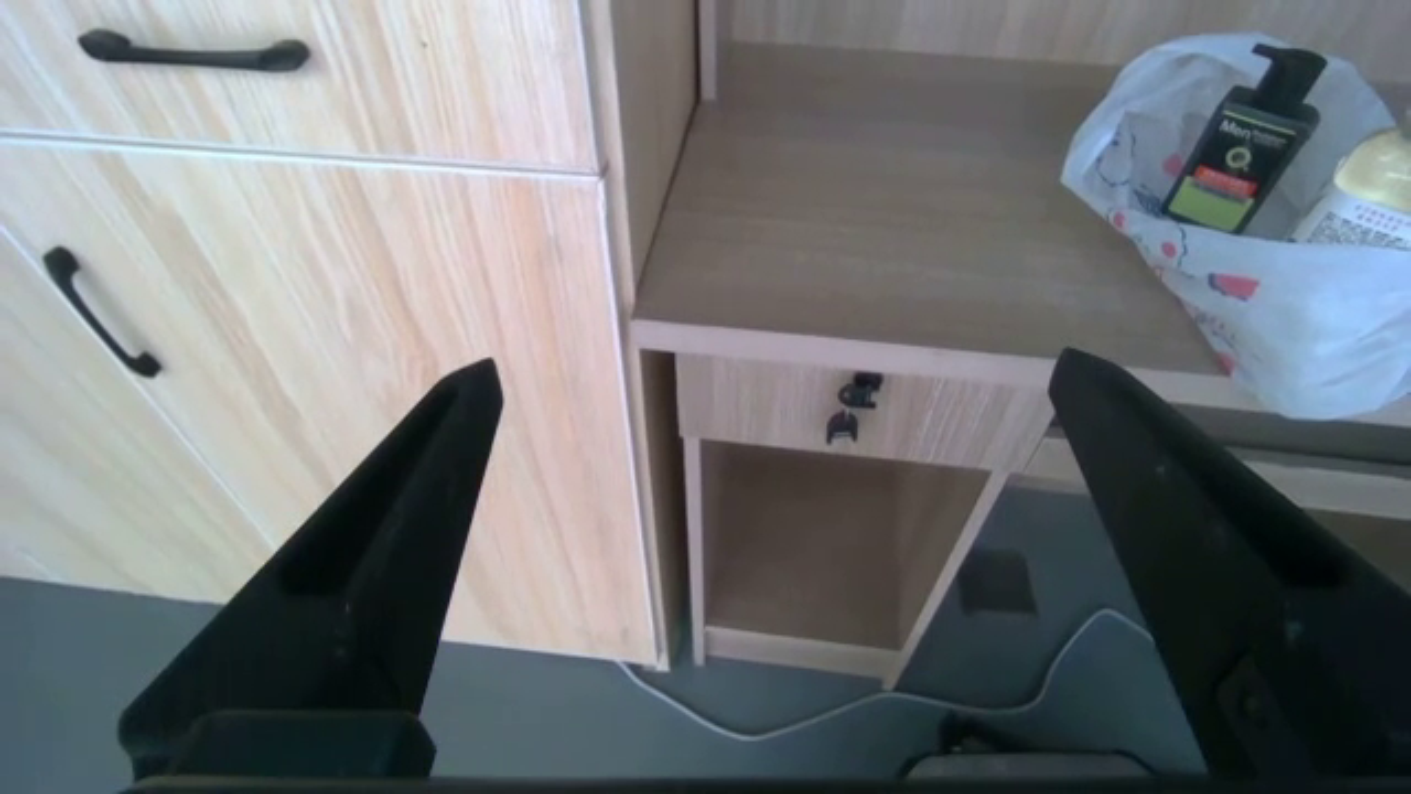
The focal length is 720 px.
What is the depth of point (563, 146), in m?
0.42
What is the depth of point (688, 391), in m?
0.58
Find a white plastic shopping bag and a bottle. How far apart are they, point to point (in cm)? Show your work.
White plastic shopping bag: at (1301, 307), depth ≈ 43.0 cm
Bottle: at (1262, 124), depth ≈ 52.3 cm
Offset across the image ≈ 15.6 cm
Depth offset = 52.3 − 43.0 = 9.3 cm
Total distance = √(offset across the image² + depth offset²) = √(15.6² + 9.3²) = 18.2 cm
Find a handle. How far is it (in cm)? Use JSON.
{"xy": [60, 263], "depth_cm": 53.3}
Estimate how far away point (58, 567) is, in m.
1.08
